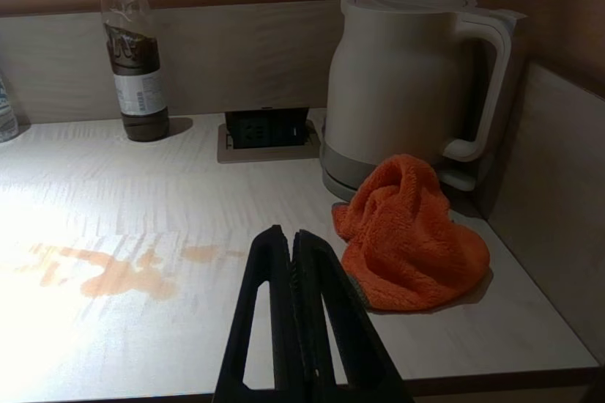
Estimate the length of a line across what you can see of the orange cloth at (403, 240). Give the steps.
Real span: about 11.4 cm
Opposite edges: (362, 183), (448, 303)
Span in the image = sqrt((448 - 362)^2 + (303 - 183)^2) = 148 px
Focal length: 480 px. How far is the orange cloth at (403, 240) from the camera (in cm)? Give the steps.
Depth = focal length * real span / span in the image = 480 * 11.4 / 148 = 37.0 cm
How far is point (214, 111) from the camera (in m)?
0.69
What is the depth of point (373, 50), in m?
0.39
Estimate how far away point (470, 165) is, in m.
0.40
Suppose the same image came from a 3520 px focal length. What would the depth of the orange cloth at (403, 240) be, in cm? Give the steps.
Depth = focal length * real span / span in the image = 3520 * 11.4 / 148 = 271.1 cm
